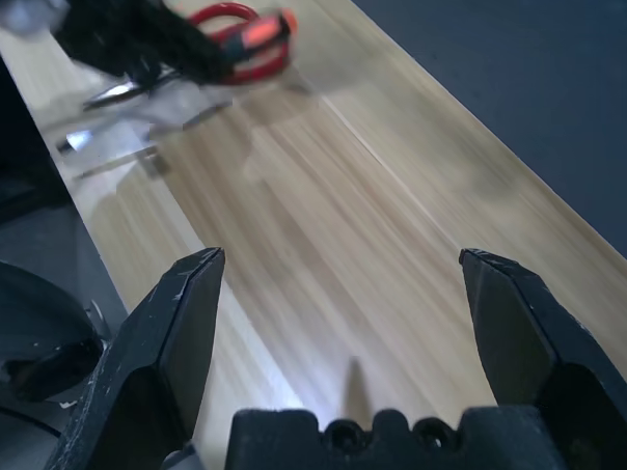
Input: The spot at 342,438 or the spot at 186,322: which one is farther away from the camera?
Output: Probably the spot at 186,322.
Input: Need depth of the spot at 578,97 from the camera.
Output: I'd say 25.5 cm.
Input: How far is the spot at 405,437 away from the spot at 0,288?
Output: 38.0 cm or so.
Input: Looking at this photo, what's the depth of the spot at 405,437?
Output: That's 5.9 cm.
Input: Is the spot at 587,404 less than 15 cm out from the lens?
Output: yes
